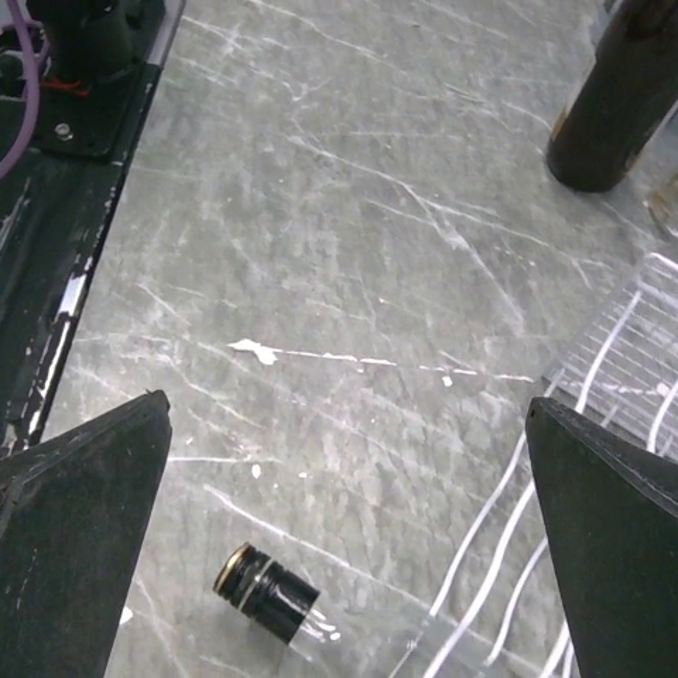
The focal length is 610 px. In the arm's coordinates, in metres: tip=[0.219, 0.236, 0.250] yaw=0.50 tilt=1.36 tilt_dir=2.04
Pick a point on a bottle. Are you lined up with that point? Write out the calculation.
Bottle: at (663, 34)
Where the gripper would land if it went straight down: (306, 559)
Offset right in the picture ≈ 0.210 m
Offset up in the picture ≈ 0.308 m
Picture right, in the arm's axes = (cos(yaw), sin(yaw)) = (cos(0.50), sin(0.50)) = (0.878, 0.479)
Picture up, in the arm's axes = (-sin(yaw), cos(yaw)) = (-0.479, 0.878)
Move = offset right · picture right + offset up · picture up = 0.210 · (0.878, 0.479) + 0.308 · (-0.479, 0.878) = (0.037, 0.371) m
New position = tip + move = (0.219, 0.236) + (0.037, 0.371) = (0.256, 0.607) m
Length of the move = √(0.037² + 0.371²) = 0.373 m
Lined up (within 0.02 m)? 0.373 ≥ 0.02, so no
